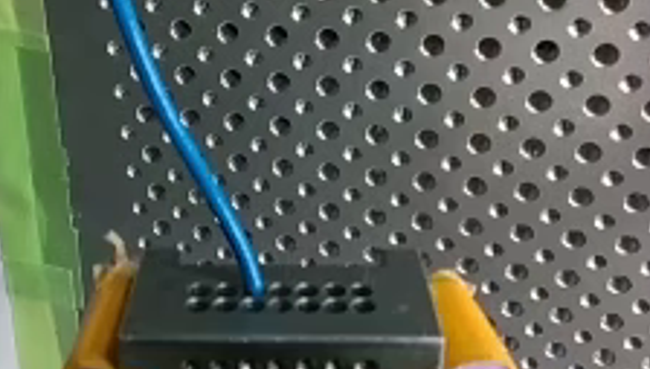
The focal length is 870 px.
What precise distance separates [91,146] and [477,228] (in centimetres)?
17.3

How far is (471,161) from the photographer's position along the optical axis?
1.157 ft

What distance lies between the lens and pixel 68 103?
37.8 centimetres

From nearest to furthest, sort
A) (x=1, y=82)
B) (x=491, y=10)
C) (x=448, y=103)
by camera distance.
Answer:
(x=491, y=10)
(x=448, y=103)
(x=1, y=82)

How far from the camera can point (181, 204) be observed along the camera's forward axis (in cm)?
39.5

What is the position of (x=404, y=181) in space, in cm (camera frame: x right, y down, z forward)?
(3.3, -0.1, 36.4)

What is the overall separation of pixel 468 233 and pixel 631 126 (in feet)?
0.257

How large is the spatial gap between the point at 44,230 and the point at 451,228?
0.197 metres

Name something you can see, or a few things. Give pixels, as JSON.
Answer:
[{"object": "blue cable", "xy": [143, 50]}, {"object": "dark grey connector", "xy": [280, 315]}]

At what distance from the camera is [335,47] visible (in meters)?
0.338

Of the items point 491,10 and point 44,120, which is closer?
point 491,10

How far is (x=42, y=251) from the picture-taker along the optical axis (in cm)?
42.9

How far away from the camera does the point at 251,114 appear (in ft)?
1.186

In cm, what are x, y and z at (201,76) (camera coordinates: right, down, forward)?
(-5.1, -4.4, 35.7)

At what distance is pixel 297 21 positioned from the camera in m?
0.335

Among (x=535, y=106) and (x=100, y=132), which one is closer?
(x=535, y=106)

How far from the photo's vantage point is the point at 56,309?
449 millimetres

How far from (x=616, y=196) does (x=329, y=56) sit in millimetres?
124
